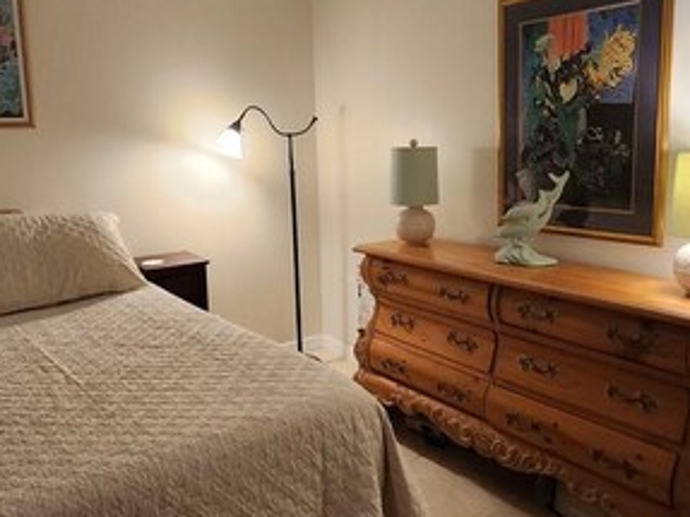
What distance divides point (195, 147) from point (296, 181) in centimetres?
61

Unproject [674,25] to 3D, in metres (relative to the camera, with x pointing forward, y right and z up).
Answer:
(1.81, 1.03, 0.73)

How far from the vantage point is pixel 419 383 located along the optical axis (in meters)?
2.31

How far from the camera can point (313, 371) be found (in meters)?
1.50

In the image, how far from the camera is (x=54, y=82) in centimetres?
269

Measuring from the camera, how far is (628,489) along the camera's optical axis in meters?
1.69

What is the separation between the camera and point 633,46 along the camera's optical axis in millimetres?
1906

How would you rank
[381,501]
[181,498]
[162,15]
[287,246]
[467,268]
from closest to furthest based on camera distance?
[181,498], [381,501], [467,268], [162,15], [287,246]

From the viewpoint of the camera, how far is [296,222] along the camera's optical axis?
11.1ft

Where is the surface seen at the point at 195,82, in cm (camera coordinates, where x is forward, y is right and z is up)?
(302, -73, 88)

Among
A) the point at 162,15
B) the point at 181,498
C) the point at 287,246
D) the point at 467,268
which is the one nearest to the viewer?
the point at 181,498

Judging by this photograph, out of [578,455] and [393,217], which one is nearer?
[578,455]

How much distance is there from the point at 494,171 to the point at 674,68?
0.79 metres

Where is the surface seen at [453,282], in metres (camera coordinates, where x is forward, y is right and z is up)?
(2.15, 0.39, -0.08)

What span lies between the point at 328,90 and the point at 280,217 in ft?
2.47

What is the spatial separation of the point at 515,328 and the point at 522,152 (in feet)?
2.42

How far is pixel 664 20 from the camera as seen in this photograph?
1.82 m

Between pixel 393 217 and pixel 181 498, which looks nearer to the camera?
pixel 181 498

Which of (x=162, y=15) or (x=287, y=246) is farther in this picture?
(x=287, y=246)

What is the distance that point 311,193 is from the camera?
3490 mm

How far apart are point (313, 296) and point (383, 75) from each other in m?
1.36

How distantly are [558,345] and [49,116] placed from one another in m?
2.33

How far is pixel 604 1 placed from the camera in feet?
6.41
